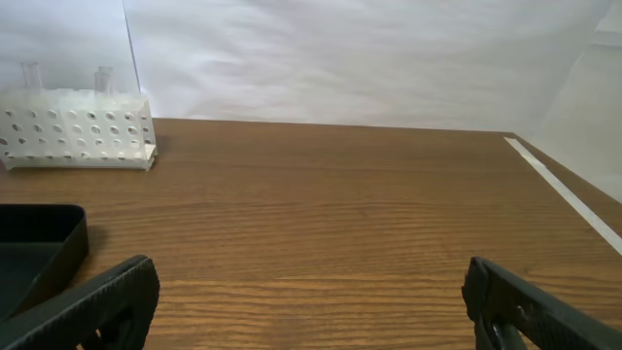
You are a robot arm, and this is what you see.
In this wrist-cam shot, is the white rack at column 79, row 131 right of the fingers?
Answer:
No.
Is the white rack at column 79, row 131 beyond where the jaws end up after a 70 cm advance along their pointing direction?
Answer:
No.
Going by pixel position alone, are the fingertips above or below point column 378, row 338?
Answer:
Above.
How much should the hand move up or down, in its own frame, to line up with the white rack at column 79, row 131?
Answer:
Down by 6.9 cm.
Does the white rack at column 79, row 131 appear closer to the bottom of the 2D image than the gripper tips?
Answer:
No.
